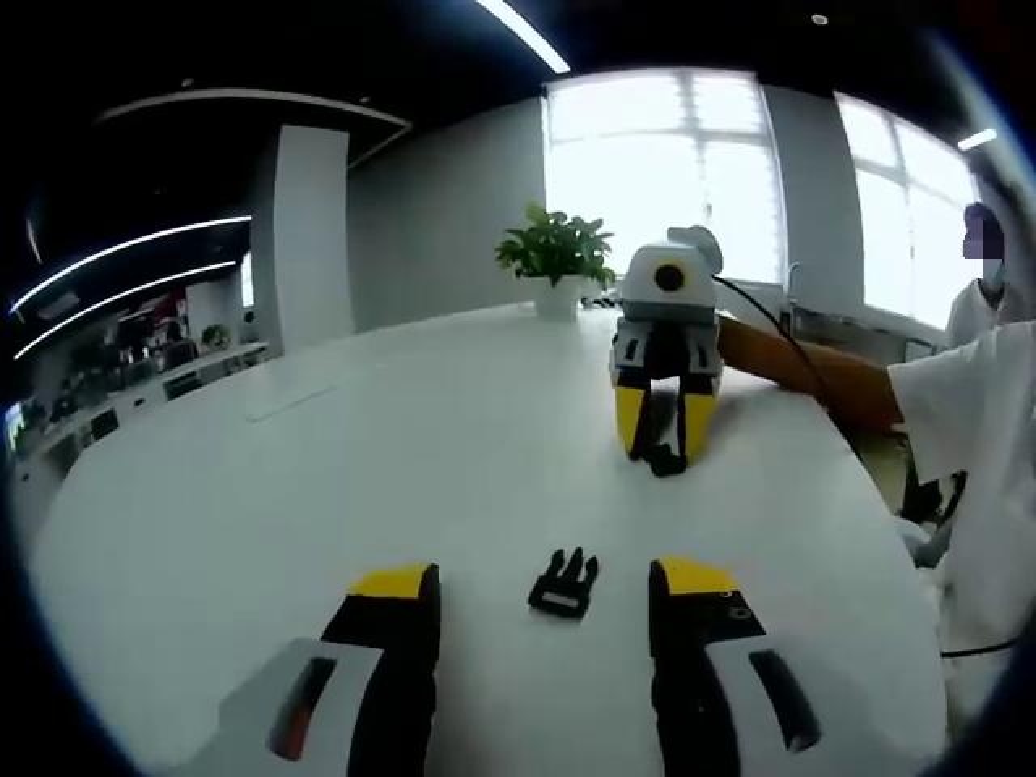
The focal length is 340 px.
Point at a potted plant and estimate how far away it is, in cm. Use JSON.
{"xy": [559, 251], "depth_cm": 92.8}
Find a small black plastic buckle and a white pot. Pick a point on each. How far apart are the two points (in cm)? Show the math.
Small black plastic buckle: at (559, 594), depth: about 11.1 cm
White pot: at (556, 300), depth: about 95.2 cm
Gap across the image: about 37.7 cm
Depth gap = 95.2 - 11.1 = 84.1 cm
Total distance = sqrt(gap across the image^2 + depth gap^2) = sqrt(37.7^2 + 84.1^2) = 92.2 cm
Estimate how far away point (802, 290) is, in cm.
161.9
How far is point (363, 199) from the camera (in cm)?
268.1
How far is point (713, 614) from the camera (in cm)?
7.0
